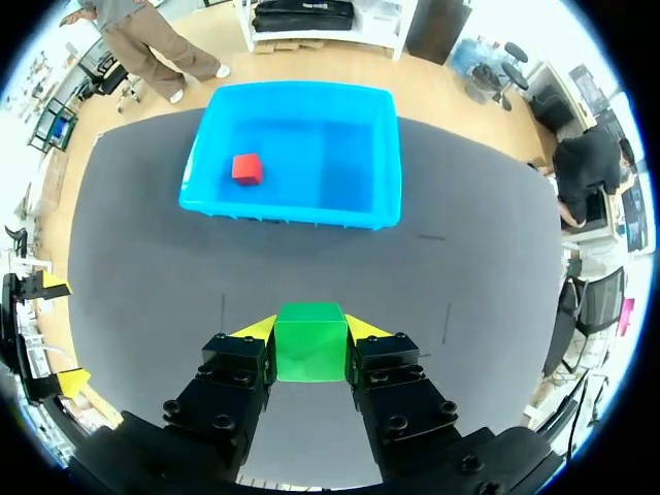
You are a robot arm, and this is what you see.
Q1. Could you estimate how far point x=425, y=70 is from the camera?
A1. 1.116 meters

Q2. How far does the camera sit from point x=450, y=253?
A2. 0.258 meters

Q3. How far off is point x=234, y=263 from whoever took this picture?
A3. 0.259 meters

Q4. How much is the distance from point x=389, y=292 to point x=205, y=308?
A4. 0.237 meters

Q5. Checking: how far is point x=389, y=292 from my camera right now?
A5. 0.254 meters

